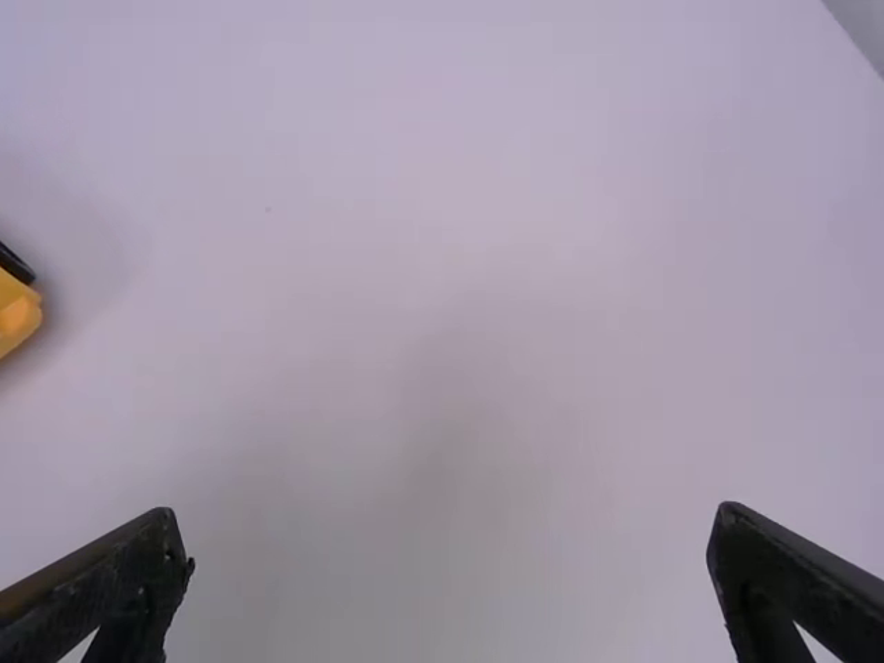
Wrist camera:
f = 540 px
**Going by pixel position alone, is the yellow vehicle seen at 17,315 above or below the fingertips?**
Above.

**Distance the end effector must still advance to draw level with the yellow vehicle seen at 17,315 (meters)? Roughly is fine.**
0.06 meters.

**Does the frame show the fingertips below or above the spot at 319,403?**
Below.

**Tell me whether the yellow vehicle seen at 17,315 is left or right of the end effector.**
Left.

